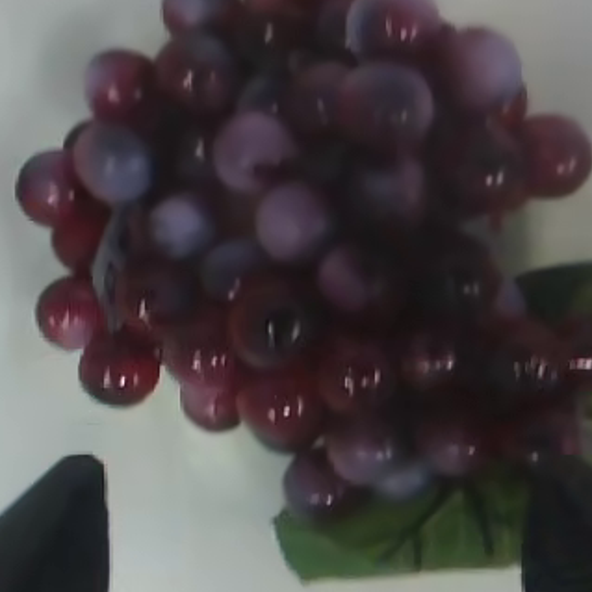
> Tell me how wide the grape at pixel (294, 218) is. I need it in cm. Answer in JSON.
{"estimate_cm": 1.6}
> How far away does the grape at pixel (294, 218) sit from the point where this was shot in cm? Answer in JSON.
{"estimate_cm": 18.3}
